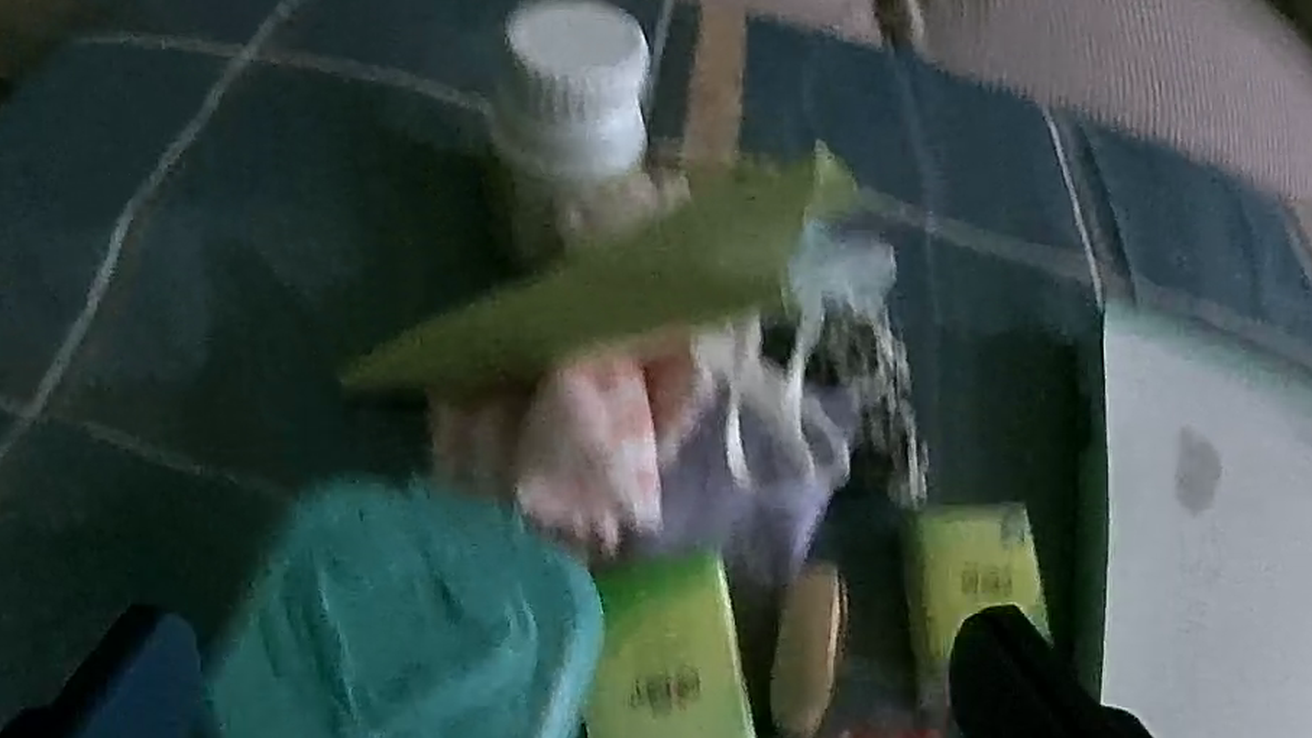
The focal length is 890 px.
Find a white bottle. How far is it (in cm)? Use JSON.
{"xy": [569, 110], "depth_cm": 29.3}
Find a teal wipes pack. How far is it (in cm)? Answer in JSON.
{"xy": [408, 660], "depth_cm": 18.0}
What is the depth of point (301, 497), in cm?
28.3
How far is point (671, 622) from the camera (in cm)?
23.3
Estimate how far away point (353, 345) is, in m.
0.32
